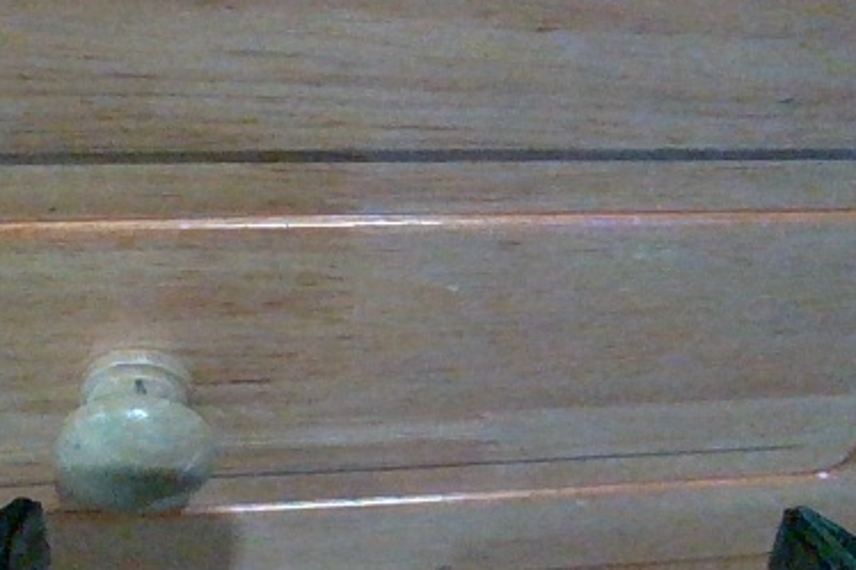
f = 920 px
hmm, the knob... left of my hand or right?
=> Left
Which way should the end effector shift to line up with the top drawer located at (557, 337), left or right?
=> Right
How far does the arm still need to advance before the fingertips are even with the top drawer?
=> Approximately 5.0 cm
